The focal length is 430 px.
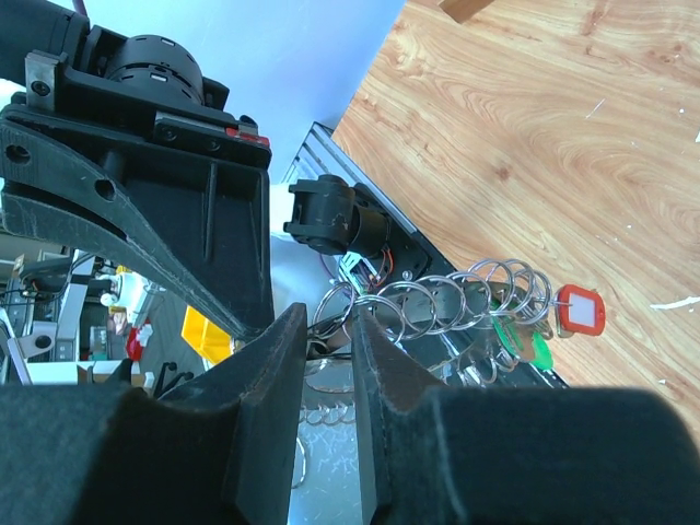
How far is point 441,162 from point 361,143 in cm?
17.8

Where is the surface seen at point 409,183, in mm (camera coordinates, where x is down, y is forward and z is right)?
(-104, 581, 86)

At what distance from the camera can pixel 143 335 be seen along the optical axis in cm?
405.4

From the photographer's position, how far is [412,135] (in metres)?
0.594

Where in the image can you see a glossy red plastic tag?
(580,312)

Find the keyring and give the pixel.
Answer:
(459,301)

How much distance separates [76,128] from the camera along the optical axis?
154mm

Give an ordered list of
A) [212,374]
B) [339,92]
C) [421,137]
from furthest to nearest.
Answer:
[339,92] > [421,137] > [212,374]

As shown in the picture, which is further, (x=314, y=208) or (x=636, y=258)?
(x=314, y=208)

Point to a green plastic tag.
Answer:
(541,354)

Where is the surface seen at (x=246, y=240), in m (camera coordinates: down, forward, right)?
(-0.008, 0.174, -0.041)

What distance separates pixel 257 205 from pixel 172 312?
3.737 meters

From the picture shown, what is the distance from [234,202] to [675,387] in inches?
13.88

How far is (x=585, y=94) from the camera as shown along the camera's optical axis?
416mm

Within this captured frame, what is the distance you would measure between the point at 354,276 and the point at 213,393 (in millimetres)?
560

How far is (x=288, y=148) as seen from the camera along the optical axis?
0.814 metres

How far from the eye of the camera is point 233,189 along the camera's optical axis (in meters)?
0.187

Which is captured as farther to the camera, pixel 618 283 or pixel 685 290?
pixel 618 283

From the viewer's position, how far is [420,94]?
59.5cm

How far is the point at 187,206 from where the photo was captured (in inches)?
6.78
